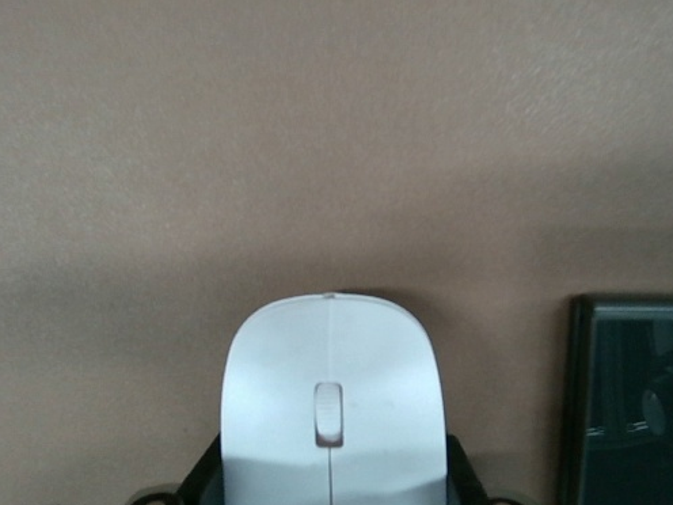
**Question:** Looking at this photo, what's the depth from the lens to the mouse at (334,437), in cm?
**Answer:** 13 centimetres.

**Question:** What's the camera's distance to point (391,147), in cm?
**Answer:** 14 centimetres.

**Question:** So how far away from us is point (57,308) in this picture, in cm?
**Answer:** 15 centimetres.

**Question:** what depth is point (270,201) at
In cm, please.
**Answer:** 14 centimetres.

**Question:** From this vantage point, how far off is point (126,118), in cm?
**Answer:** 15 centimetres.

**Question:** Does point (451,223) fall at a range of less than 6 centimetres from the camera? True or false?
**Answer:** False.

